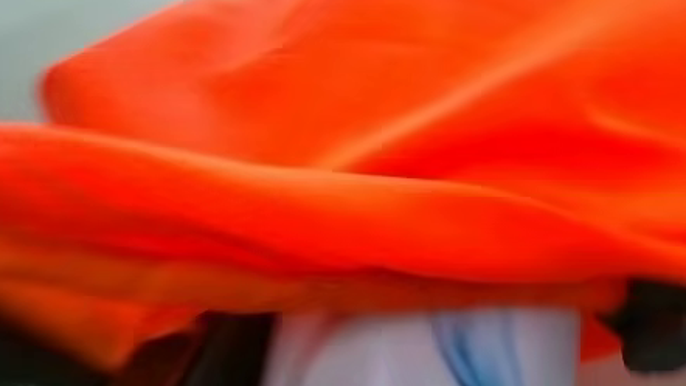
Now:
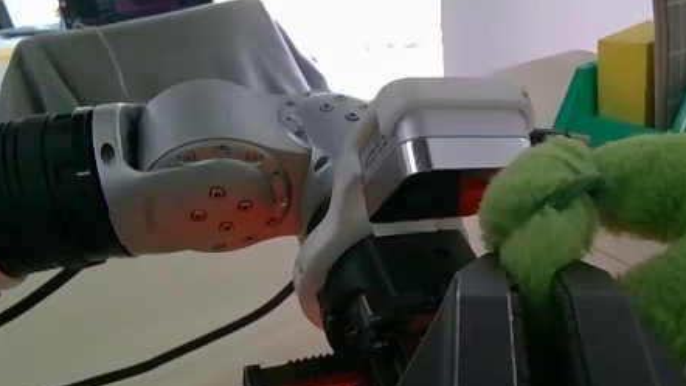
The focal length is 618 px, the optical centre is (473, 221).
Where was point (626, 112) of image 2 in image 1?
out of view
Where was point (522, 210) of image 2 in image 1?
moved
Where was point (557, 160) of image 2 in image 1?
moved
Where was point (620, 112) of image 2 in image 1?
out of view
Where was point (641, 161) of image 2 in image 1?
moved
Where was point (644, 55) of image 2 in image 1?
out of view
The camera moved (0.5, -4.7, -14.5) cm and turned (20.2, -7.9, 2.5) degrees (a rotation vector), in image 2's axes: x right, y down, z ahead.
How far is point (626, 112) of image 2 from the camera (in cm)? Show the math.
Match in image 1: out of view, so can't triangulate
Depth by eye ≈ 57.7 cm
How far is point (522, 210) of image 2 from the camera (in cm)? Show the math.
Match in image 1: it moved, so can't triangulate
Depth by eye ≈ 9.2 cm
